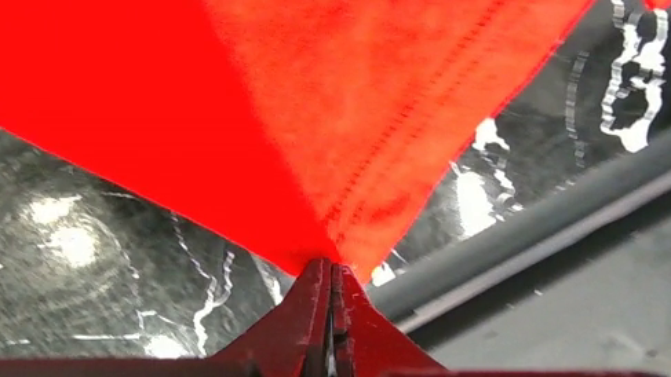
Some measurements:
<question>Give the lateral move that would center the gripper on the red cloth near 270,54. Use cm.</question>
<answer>Left 1.4 centimeters.</answer>
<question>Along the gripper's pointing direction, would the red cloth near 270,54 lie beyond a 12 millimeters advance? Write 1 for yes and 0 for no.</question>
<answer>1</answer>
